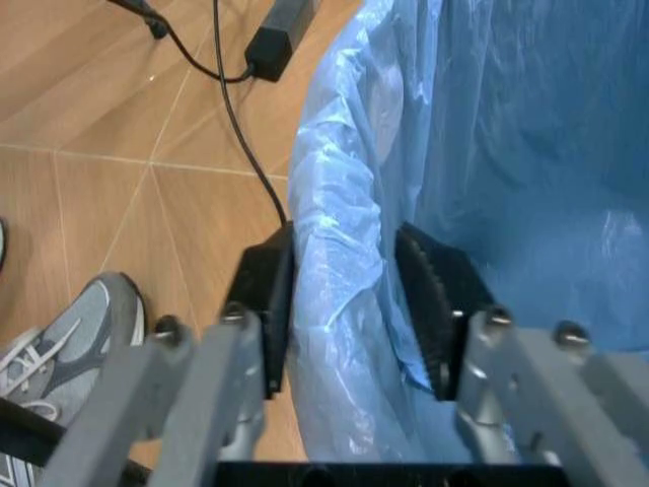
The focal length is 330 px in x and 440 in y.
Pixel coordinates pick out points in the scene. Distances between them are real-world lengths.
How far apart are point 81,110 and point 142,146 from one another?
0.169 m

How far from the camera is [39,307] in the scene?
0.414m

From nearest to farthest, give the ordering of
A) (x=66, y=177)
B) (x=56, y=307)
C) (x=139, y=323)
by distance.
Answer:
(x=139, y=323) → (x=56, y=307) → (x=66, y=177)

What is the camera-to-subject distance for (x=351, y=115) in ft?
0.450

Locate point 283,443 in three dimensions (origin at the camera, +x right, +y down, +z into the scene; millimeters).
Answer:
(-36, 137, 300)

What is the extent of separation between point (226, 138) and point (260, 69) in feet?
0.306

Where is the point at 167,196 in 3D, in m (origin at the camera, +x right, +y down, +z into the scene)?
(-0.208, -0.049, 0.439)

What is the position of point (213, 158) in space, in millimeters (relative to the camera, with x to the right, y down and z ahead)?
(-149, -89, 447)

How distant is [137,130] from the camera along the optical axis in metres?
0.504

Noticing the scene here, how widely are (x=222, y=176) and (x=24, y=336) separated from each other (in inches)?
9.58

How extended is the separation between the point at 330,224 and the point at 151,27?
616mm

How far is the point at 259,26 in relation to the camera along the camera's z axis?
535mm

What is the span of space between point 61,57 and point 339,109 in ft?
2.459

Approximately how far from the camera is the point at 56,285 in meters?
0.423

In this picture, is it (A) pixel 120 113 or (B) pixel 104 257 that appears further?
(A) pixel 120 113

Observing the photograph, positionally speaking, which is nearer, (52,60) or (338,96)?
(338,96)

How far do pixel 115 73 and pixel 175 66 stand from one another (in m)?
0.124

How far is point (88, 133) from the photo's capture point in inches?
20.72

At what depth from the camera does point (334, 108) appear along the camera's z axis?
0.447 ft

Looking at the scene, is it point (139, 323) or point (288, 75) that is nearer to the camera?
point (139, 323)

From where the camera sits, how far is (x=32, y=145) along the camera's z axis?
54.5cm

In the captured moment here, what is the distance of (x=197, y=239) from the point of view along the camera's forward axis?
1.316 feet

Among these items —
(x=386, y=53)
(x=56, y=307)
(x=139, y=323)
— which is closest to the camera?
(x=386, y=53)
